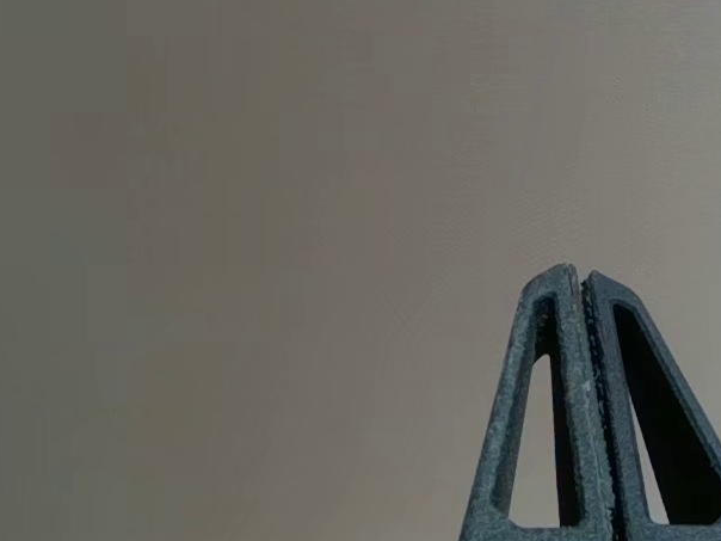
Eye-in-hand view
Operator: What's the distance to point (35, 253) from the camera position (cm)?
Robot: Close to 50 centimetres.
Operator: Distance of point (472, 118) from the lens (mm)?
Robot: The camera is 416 millimetres from point (472, 118).
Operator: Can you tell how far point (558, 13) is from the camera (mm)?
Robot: It's roughly 378 millimetres from the lens.
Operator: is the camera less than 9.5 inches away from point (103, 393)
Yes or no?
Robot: no
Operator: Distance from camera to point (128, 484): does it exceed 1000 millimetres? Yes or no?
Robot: no
